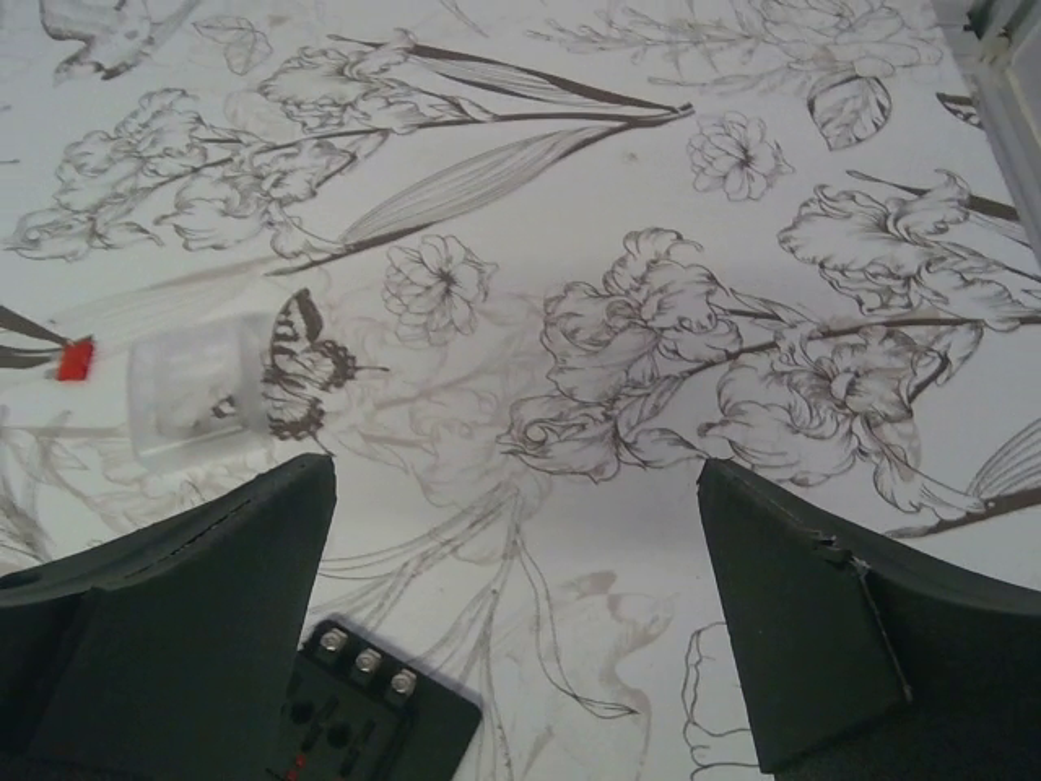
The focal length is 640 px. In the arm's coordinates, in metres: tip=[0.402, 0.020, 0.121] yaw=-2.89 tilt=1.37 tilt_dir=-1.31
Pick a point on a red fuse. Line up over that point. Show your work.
Red fuse: at (77, 353)
Spot straight below the gripper: (515, 578)
Error right in the image: about -0.208 m
Error up in the image: about 0.102 m
Image right, in the arm's axes = (cos(yaw), sin(yaw)) = (cos(-2.89), sin(-2.89)) = (-0.969, -0.249)
Image up, in the arm's axes = (-sin(yaw), cos(yaw)) = (0.249, -0.969)
Move = error right * image right + error up * image up = -0.208 * (-0.969, -0.249) + 0.102 * (0.249, -0.969) = (0.227, -0.047) m
Target = tip + move = (0.402, 0.020) + (0.227, -0.047) = (0.629, -0.027) m
Distance to move = sqrt(0.227^2 + (-0.047)^2) = 0.232 m
Lined up already (within 0.02 m)? 0.232 >= 0.02, so no
